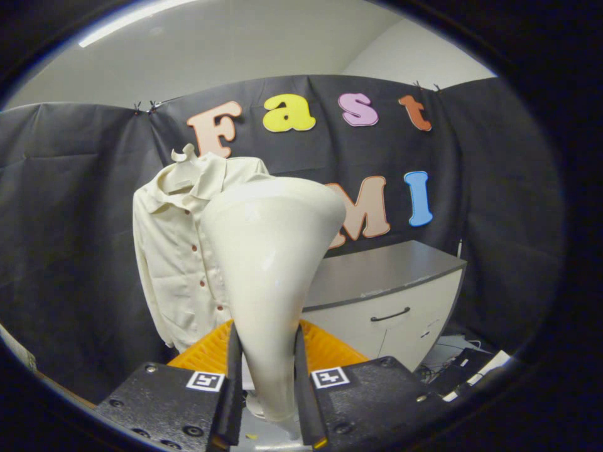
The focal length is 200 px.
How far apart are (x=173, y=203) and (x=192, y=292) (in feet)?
0.828

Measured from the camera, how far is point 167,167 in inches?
16.68

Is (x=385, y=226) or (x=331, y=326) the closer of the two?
(x=331, y=326)

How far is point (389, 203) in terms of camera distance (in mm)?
779

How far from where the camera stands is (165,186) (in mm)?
411

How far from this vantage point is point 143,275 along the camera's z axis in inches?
16.83

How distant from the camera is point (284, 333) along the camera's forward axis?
0.333ft

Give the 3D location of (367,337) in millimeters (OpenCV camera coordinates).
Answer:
(183, 323, 426)

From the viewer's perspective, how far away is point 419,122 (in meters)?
0.734

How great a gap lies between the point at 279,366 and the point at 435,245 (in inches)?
39.46

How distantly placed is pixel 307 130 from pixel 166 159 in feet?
2.085

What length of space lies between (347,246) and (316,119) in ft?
1.988

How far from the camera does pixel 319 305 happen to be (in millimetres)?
417

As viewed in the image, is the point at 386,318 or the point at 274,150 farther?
the point at 274,150

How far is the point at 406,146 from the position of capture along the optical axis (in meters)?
0.746

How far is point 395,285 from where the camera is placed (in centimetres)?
43.1

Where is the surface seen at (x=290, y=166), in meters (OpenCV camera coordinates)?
(-0.036, -0.259, 0.742)

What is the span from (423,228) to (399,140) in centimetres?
45.4

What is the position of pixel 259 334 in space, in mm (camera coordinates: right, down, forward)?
(-22, 71, 98)

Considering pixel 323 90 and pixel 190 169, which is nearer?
pixel 190 169

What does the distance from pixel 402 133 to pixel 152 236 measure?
3.391 feet
